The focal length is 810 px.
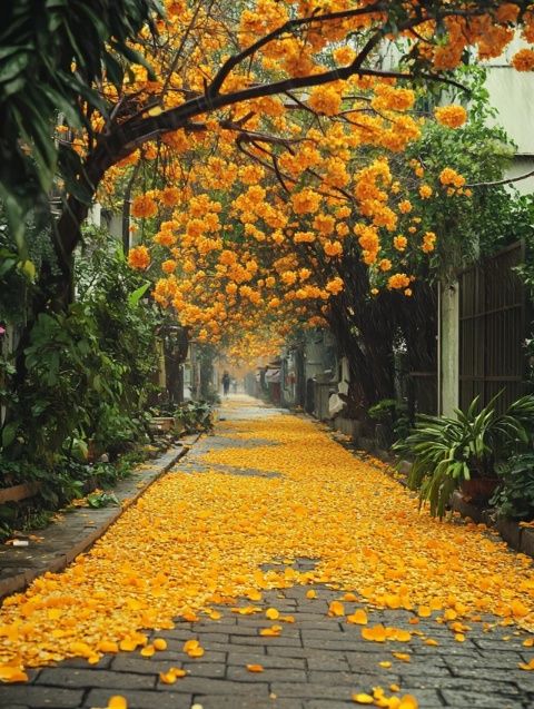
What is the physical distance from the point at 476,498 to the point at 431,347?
6779 mm

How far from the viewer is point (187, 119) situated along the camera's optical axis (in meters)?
6.16

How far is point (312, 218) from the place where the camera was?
1415 cm

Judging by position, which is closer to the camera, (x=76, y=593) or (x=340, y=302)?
(x=76, y=593)

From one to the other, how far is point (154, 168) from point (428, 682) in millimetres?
5110

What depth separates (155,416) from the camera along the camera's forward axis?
18.8 metres

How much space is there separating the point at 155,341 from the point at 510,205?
19.8ft

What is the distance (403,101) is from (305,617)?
14.8 ft

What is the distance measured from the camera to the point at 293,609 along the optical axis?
4.96 m

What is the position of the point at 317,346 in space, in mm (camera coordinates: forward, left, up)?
(35812, -2226, 342)

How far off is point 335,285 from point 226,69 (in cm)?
904

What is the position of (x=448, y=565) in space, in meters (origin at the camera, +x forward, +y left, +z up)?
(5.96, -1.33, -1.55)

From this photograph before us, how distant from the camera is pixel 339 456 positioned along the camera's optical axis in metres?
15.6

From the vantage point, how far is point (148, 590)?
509cm

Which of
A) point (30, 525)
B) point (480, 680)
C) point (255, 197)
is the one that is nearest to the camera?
point (480, 680)

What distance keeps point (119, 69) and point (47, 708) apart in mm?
2679

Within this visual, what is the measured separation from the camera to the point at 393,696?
351 cm

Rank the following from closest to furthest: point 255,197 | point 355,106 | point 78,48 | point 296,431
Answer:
point 78,48, point 255,197, point 355,106, point 296,431

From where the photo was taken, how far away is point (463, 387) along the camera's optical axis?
35.2ft

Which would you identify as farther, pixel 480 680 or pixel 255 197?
pixel 255 197

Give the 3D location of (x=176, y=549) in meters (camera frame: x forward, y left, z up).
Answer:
(6.47, 0.72, -1.55)

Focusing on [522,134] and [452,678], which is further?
[522,134]

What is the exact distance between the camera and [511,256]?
28.7ft
